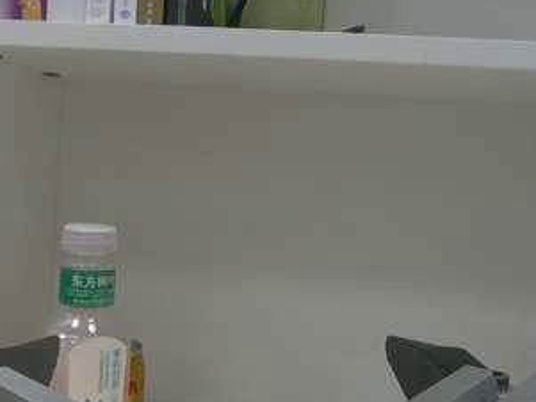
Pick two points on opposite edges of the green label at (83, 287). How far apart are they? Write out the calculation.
Real size ≈ 3.9 cm
Edge pixels: (59, 287), (114, 287)
Apparent size = 114 - 59 = 55 px
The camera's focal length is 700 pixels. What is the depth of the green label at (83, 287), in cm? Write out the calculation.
Depth = focal length * real size / apparent size = 700 * 3.9 / 55 = 49.6 cm
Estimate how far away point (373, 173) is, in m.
0.68
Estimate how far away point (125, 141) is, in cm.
71.7
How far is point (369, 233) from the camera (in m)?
0.69
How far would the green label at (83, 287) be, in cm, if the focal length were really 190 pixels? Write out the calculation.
Depth = focal length * real size / apparent size = 190 * 3.9 / 55 = 13.5 cm
